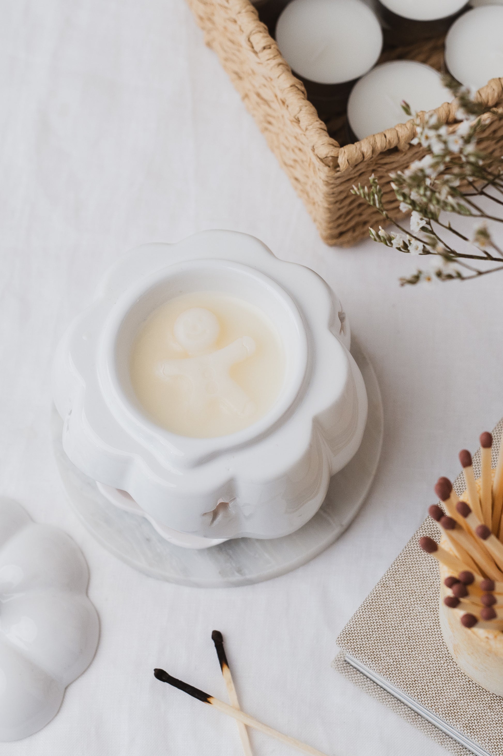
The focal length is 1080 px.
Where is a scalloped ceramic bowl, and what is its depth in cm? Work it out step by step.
Location: (225, 464)
Opposite edges: (93, 303), (327, 487)
Size in the image = √((327 - 93)² + (487 - 303)²) = 298 px
Real size ≈ 10.3 cm
Depth = focal length × real size / size in the image = 1080 × 10.3 / 298 = 37.3 cm
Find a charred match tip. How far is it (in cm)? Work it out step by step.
Location: (182, 686)
Opposite edges: (154, 671), (211, 701)
Size in the image = √((211 - 154)² + (701 - 671)²) = 64 px
Real size ≈ 2.4 cm
Depth = focal length × real size / size in the image = 1080 × 2.4 / 64 = 40.5 cm
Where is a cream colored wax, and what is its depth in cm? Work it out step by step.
Location: (207, 365)
Opposite edges: (131, 377), (282, 352)
Size in the image = √((282 - 131)² + (377 - 352)²) = 153 px
Real size ≈ 5.4 cm
Depth = focal length × real size / size in the image = 1080 × 5.4 / 153 = 38.1 cm
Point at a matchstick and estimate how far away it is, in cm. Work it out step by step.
Location: (486, 478)
Opposite edges: (486, 431), (488, 527)
Size in the image = √((488 - 486)² + (527 - 431)²) = 96 px
Real size ≈ 2.9 cm
Depth = focal length × real size / size in the image = 1080 × 2.9 / 96 = 32.6 cm
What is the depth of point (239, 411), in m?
0.373
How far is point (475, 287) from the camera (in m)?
0.464
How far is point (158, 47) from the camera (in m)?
0.515
